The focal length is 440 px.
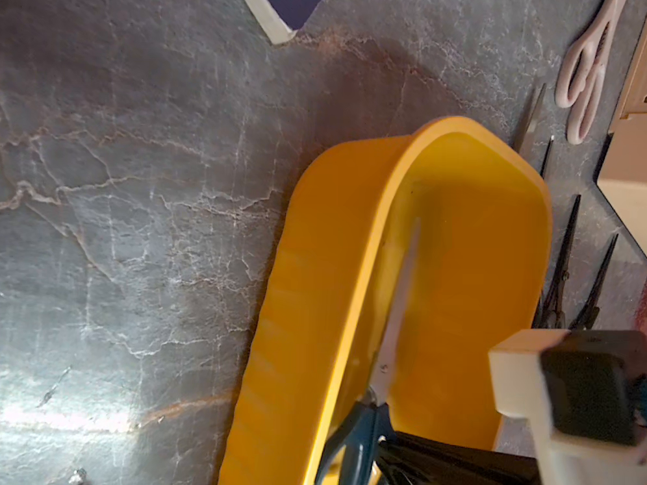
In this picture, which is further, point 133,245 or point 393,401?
point 393,401

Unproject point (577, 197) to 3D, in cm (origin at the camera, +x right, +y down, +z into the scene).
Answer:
(24.3, -4.0, 48.2)

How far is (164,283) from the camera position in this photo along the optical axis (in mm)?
173

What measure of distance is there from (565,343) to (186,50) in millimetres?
179

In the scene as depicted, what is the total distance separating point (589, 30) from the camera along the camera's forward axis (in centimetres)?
40.9

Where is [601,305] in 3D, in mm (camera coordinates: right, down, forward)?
(339, 76, 614)

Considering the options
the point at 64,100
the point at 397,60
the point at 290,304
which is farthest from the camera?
the point at 397,60

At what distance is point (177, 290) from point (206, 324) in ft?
0.074

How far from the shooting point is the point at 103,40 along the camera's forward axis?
0.142 metres

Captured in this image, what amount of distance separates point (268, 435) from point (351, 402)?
0.351 feet

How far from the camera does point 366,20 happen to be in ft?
0.759

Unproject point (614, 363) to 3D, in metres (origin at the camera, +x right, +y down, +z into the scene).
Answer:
(0.096, 0.039, 0.166)

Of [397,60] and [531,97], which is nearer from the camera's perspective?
[397,60]

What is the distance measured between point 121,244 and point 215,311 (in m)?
0.055

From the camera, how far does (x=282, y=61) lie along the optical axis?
198 millimetres

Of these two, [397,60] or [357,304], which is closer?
[357,304]

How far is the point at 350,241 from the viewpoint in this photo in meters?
0.166

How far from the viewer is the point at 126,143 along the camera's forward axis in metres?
0.153

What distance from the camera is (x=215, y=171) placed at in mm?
183

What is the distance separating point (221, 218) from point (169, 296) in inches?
1.54

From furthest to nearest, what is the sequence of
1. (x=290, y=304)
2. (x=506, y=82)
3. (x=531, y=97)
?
(x=531, y=97) → (x=506, y=82) → (x=290, y=304)

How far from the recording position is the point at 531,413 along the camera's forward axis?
0.186m

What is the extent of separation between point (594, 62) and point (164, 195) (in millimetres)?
409
